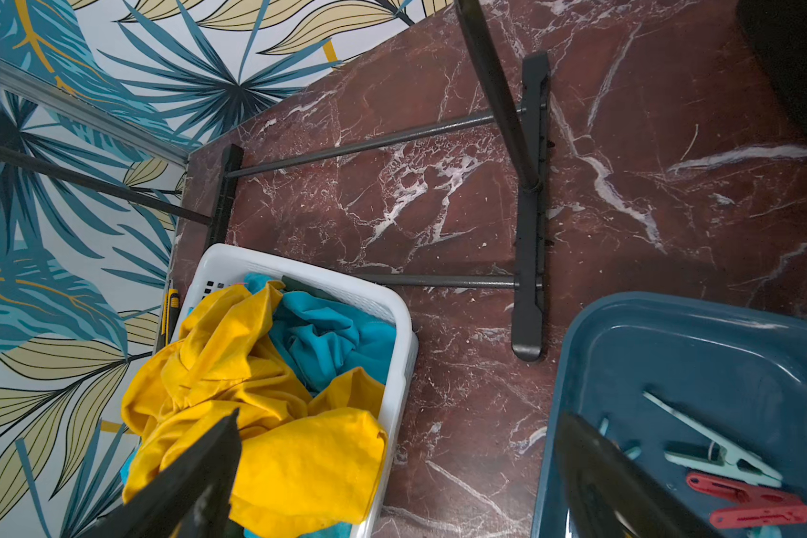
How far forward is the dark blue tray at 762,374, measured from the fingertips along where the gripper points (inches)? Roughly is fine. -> About 4 in.
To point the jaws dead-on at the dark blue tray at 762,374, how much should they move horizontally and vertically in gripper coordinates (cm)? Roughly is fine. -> 26 cm right; 9 cm down.
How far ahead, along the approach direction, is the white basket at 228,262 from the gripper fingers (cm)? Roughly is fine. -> About 33 cm.
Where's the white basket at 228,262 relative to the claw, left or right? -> Left.
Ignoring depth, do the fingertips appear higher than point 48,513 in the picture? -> Yes.
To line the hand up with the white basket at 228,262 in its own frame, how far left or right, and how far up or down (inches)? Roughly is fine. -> 9 in left; 5 in down.
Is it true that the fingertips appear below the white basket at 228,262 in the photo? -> Yes.
